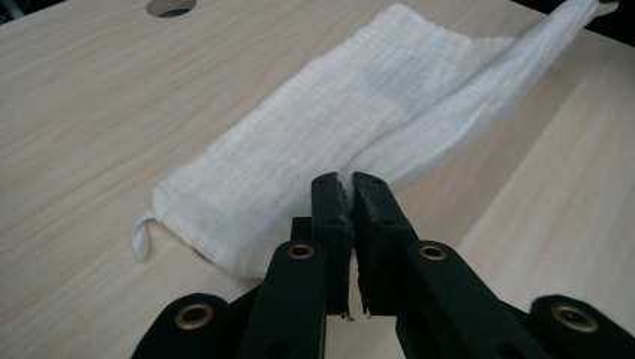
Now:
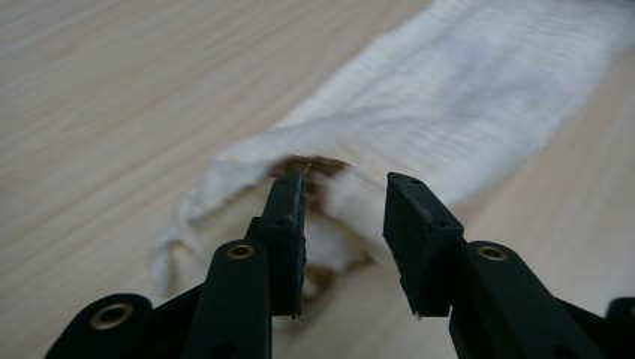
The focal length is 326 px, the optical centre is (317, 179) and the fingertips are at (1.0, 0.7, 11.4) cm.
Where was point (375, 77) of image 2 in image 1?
[308, 91]
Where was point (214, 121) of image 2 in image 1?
[178, 130]
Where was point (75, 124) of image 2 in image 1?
[63, 136]
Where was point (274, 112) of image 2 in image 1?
[226, 121]
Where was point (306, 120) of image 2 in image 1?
[253, 127]
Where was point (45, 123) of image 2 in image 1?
[37, 136]
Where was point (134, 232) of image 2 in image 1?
[116, 215]
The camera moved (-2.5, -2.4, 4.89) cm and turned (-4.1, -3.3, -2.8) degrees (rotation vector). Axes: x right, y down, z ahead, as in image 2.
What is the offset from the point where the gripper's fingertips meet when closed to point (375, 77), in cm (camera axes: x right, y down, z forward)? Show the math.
Match in image 1: (308, 91)
Lens distortion: small
With the camera's turn undone = (308, 91) rotated by (4.1, 3.3, 2.8) degrees = (332, 66)
Shift in x = 332 − 375 = -43 px
Pixels from centre = 332 − 317 = 15 px
Depth = (focal length × move right − pixels from centre × move ahead) ÷ shift = (326 × (-2.5) − 15 × 4.89) ÷ (-43) = (-815 − 73.35) ÷ (-43) = -888.35 ÷ (-43) = 20.7 cm
Right of the camera = (x − centre x) × depth ÷ focal length = (375 − 317) × 20.7 ÷ 326 = 3.7 cm
Down from the camera = (y − centre y) × depth ÷ focal length = (77 − 179) × 20.7 ÷ 326 = -6.5 cm
Offset = (right, down, depth) − fingertips = (3.7, -6.5, 20.7) − (1.0, 0.7, 11.4) = (2.7, -7.2, 9.3) cm
If I closed now, would that point be between the fingertips? no
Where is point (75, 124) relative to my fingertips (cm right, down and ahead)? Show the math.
Match in image 1: (63, 136)
Lens distortion: small
With the camera's turn undone = (63, 136) rotated by (4.1, 3.3, 2.8) degrees = (92, 103)
Shift in y = 103 − 124 = -21 px
Pixels from centre = 103 − 179 = -76 px
Depth = (focal length × move down − pixels from centre × move ahead) ÷ shift = (326 × (-2.4) − (-76) × 4.89) ÷ (-21) = (-782.4 − (-371.64)) ÷ (-21) = -410.76 ÷ (-21) = 19.6 cm
Right of the camera = (x − centre x) × depth ÷ focal length = (75 − 317) × 19.6 ÷ 326 = -14.5 cm
Down from the camera = (y − centre y) × depth ÷ focal length = (124 − 179) × 19.6 ÷ 326 = -3.3 cm
Offset = (right, down, depth) − fingertips = (-14.5, -3.3, 19.6) − (1.0, 0.7, 11.4) = (-15.5, -4.0, 8.2) cm
If I closed now, would that point be between the fingertips? no
